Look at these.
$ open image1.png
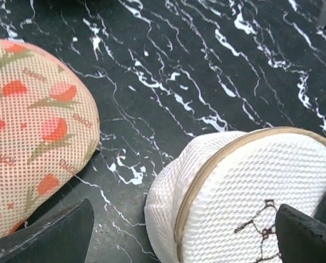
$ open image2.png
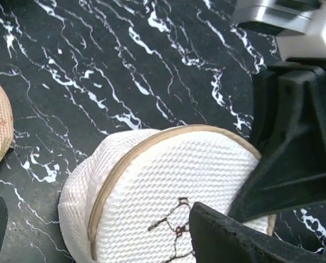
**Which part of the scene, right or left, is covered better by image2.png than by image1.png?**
Right

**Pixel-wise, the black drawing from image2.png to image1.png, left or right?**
Right

